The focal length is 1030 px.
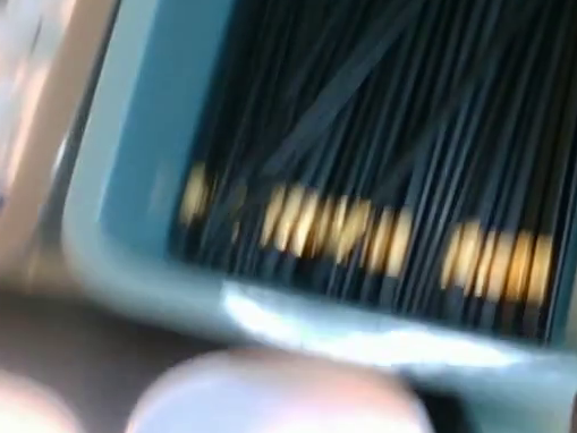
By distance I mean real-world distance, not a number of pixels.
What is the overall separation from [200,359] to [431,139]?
0.133 metres

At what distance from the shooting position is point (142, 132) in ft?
1.254

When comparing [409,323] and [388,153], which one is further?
[388,153]

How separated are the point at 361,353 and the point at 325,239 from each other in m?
0.083

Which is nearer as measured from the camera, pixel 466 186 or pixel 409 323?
pixel 409 323

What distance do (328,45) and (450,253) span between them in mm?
104

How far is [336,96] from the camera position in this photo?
43.3cm

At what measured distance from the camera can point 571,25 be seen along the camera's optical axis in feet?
1.462

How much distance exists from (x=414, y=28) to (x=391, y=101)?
0.112 ft

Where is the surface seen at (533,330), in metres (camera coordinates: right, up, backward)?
(0.097, -0.045, -0.411)

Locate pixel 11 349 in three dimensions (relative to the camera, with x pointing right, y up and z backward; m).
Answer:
(-0.115, -0.055, -0.426)

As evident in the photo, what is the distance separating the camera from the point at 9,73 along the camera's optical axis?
1.314 feet

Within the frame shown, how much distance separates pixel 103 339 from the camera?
0.427 meters

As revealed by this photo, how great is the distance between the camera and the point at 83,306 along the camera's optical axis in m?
0.429

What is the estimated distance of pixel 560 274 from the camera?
1.379ft

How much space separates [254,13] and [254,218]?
0.094 metres

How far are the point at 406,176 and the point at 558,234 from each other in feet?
0.217

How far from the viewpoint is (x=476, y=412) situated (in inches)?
16.23

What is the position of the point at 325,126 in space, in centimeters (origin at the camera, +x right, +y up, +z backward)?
(1.6, 3.8, -43.1)

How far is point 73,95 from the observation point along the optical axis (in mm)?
366
